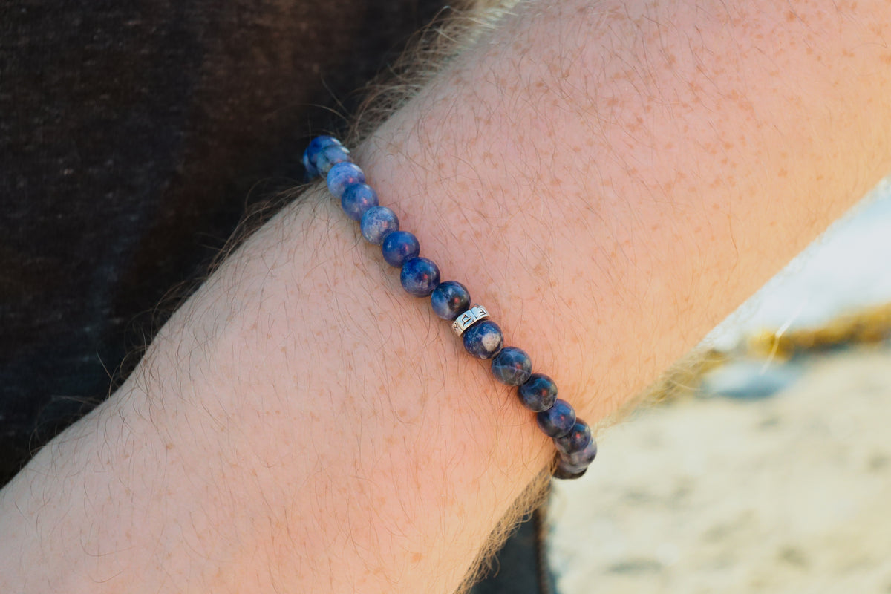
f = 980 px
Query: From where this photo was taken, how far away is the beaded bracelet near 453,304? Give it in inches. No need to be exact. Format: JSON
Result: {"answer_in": 6}
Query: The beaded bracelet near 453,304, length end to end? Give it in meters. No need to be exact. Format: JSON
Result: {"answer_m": 0.07}
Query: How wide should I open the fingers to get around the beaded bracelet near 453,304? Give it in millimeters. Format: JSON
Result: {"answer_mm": 6}
